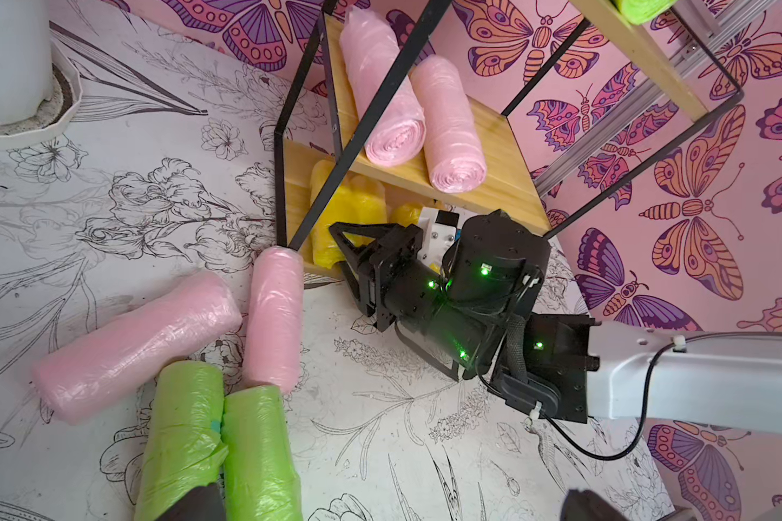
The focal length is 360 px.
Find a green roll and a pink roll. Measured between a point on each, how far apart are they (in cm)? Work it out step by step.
Green roll: pixel (262, 481), depth ≈ 28.1 cm
Pink roll: pixel (107, 362), depth ≈ 26.5 cm
Offset in the image plane ≈ 13.9 cm
Depth offset = 28.1 - 26.5 = 1.6 cm
Straight-line distance = √(offset in the image plane² + depth offset²) = √(13.9² + 1.6²) = 14.0 cm
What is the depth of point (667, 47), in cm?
71.0
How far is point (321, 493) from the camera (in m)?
0.346
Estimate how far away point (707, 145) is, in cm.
69.5
